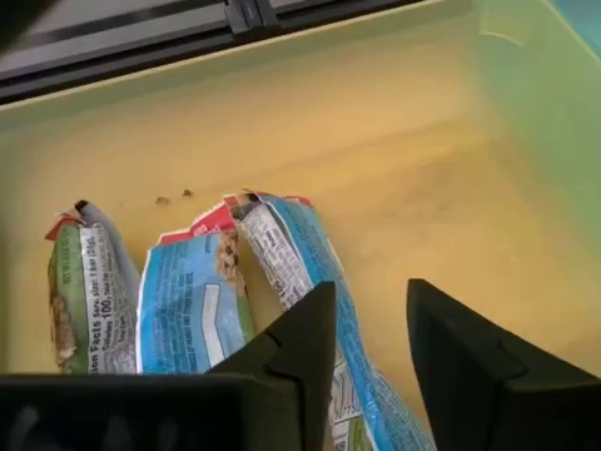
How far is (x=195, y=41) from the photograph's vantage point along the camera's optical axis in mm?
230

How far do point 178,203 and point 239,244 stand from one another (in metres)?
0.04

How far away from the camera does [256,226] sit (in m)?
0.17

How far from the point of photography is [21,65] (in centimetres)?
23.7

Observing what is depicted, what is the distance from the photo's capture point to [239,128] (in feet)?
0.70

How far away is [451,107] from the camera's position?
0.21m

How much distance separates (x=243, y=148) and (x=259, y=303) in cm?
8.3

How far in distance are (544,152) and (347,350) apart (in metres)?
0.15

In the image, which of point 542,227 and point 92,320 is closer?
point 92,320

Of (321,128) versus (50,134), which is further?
(321,128)

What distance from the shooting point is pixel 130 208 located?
0.660 ft

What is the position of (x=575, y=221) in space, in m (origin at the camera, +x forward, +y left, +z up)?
(0.177, -0.128, 0.002)

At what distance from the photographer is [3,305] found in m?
0.18

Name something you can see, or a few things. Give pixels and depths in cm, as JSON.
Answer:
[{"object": "green-edged bar", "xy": [85, 301], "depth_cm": 15.6}]

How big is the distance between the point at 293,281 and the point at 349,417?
51 mm

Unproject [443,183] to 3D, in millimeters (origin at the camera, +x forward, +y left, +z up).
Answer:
(193, -70, 21)

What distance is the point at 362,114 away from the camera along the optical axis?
21.5 cm

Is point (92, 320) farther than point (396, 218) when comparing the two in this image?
No
